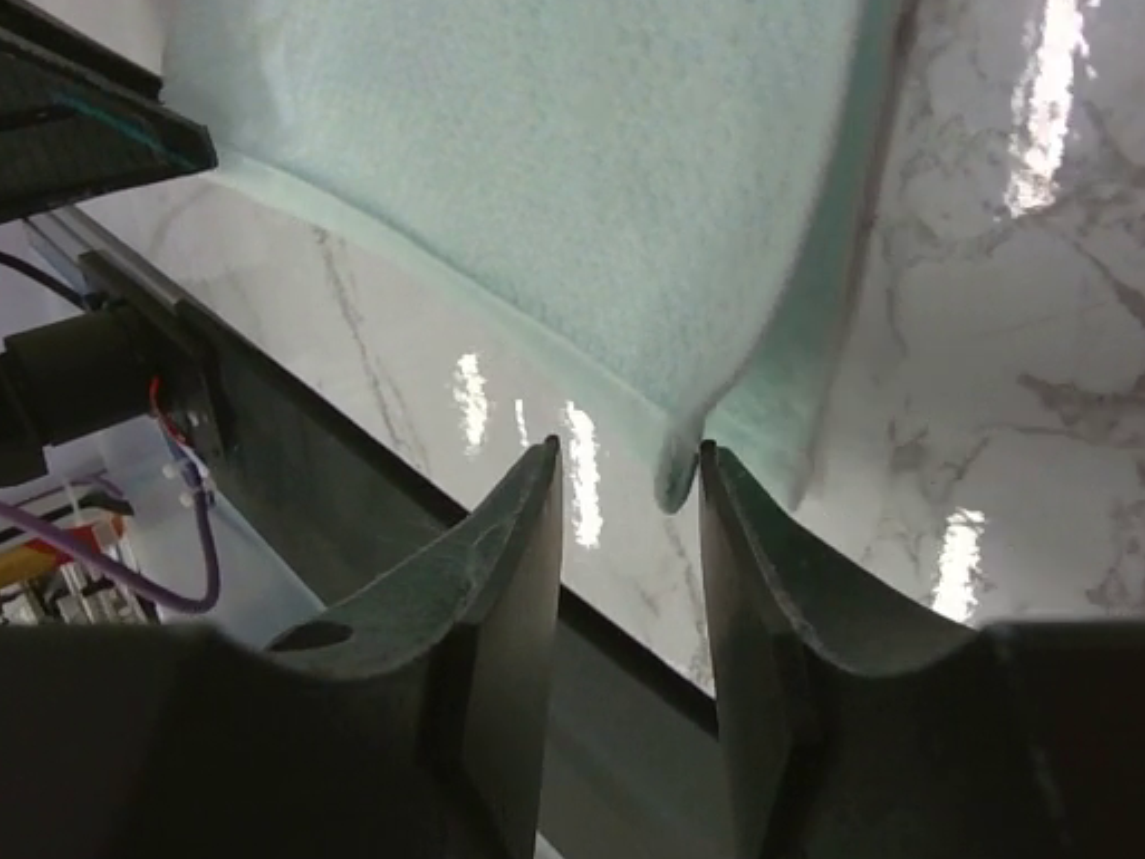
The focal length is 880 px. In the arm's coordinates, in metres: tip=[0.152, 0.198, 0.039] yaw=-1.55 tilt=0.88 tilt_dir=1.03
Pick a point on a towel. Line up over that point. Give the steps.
Towel: at (547, 50)
Where the gripper would land: (743, 401)
Offset right in the picture ≈ -0.048 m
Offset up in the picture ≈ 0.062 m
Picture right, in the arm's axes = (cos(yaw), sin(yaw)) = (cos(-1.55), sin(-1.55)) = (0.021, -1.000)
Picture up, in the arm's axes = (-sin(yaw), cos(yaw)) = (1.000, 0.021)
Move = offset right × picture right + offset up × picture up = -0.048 × (0.021, -1.000) + 0.062 × (1.000, 0.021) = (0.061, 0.049) m
New position = tip + move = (0.152, 0.198) + (0.061, 0.049) = (0.213, 0.247) m
Length of the move = √(0.061² + 0.049²) = 0.078 m
Lined up already (within 0.02 m)? 0.078 ≥ 0.02, so no
